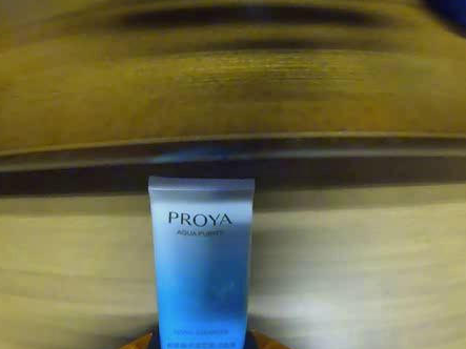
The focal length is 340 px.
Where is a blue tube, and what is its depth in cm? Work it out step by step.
Location: (198, 207)
Opposite edges: (158, 303), (246, 306)
Size in the image = √((246 − 158)² + (306 − 303)²) = 88 px
Real size ≈ 3.0 cm
Distance from the camera = focal length × real size / size in the image = 340 × 3.0 / 88 = 11.6 cm
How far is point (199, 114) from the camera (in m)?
0.084
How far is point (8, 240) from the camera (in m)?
0.192
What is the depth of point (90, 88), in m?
0.091
